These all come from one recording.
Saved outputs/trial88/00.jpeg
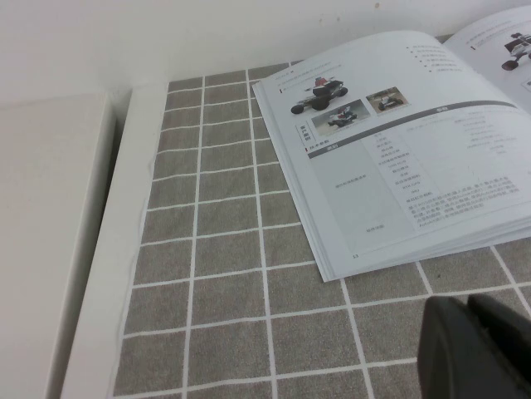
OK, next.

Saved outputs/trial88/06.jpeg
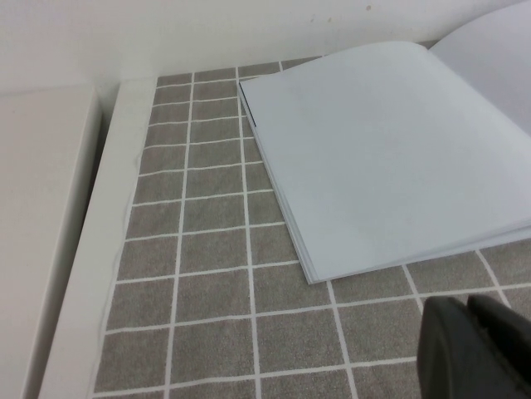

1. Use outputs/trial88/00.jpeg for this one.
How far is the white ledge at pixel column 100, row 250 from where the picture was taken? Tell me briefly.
About 37.5 cm from the camera.
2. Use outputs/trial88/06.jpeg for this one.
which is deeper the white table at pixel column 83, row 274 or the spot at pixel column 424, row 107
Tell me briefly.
The spot at pixel column 424, row 107 is deeper.
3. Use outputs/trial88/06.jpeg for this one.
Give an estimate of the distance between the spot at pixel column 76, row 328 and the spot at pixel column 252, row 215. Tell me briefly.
Straight line: 14.2 cm.
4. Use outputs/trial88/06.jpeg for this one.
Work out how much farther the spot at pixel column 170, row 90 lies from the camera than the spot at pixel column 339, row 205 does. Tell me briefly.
Approximately 17.2 cm.
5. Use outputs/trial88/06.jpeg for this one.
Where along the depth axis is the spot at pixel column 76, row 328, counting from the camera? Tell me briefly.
31.2 cm from the camera.
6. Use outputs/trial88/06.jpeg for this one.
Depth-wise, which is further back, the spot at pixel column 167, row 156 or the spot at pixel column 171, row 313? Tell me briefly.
The spot at pixel column 167, row 156 is the more distant one.
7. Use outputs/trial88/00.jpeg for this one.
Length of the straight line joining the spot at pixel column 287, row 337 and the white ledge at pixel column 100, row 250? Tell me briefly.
roughly 16.3 cm
